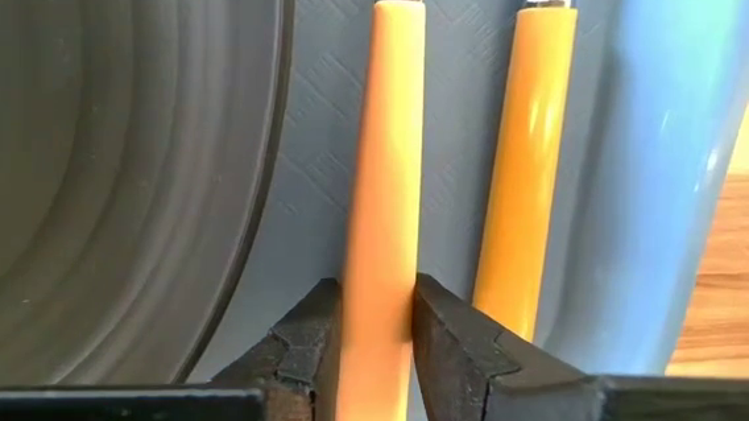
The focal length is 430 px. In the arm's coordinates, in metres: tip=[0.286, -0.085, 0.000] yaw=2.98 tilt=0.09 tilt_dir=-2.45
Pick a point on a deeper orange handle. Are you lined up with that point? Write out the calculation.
Deeper orange handle: pixel (381, 264)
Spot straight below the gripper: (376, 294)
Gap right in the picture ≈ -0.001 m
Gap up in the picture ≈ 0.013 m
Picture right, in the arm's axes = (cos(yaw), sin(yaw)) = (cos(2.98), sin(2.98)) = (-0.987, 0.161)
Picture up, in the arm's axes = (-sin(yaw), cos(yaw)) = (-0.161, -0.987)
Move = gap right × picture right + gap up × picture up = -0.001 × (-0.987, 0.161) + 0.013 × (-0.161, -0.987) = (-0.001, -0.013) m
Target = tip + move = (0.286, -0.085) + (-0.001, -0.013) = (0.285, -0.098) m
Length of the move = √((-0.001)² + (-0.013)²) = 0.013 m
Lined up (within 0.02 m)? 0.013 < 0.02, so yes
